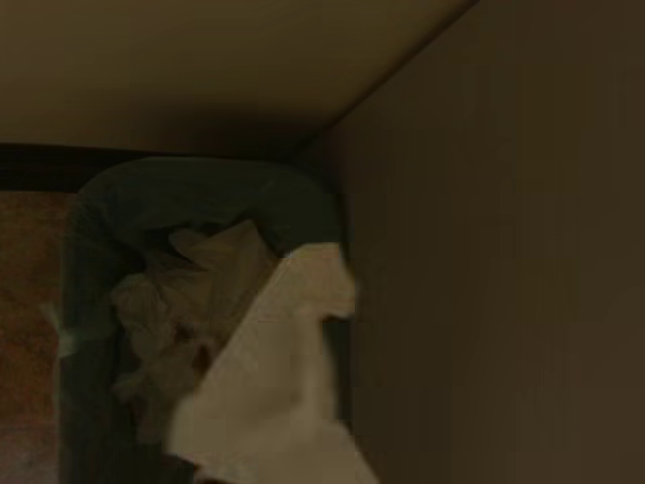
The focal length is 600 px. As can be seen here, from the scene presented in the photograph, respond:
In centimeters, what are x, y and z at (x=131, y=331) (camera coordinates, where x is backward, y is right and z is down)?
(-88.8, -29.2, 12.5)

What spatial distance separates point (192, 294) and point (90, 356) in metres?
0.172

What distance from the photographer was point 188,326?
0.895 meters

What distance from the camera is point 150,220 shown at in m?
0.778

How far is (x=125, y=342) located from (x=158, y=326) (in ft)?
0.194

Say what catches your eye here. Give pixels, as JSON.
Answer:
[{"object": "dark bin", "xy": [96, 231]}]

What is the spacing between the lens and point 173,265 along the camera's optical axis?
3.010 feet

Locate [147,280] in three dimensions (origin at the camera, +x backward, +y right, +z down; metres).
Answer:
(-0.875, -0.265, 0.051)

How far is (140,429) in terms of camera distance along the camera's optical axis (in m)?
0.877

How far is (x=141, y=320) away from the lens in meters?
0.883

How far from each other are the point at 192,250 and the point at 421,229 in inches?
18.51

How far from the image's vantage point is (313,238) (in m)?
0.752

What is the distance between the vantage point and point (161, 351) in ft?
2.933

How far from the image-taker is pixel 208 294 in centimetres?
89.7

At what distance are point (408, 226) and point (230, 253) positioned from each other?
1.319 feet
